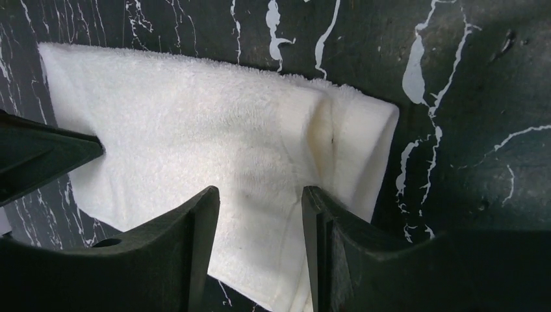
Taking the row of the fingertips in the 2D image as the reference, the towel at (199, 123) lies above it.
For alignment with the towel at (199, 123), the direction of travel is left.
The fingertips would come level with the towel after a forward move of 2 in.
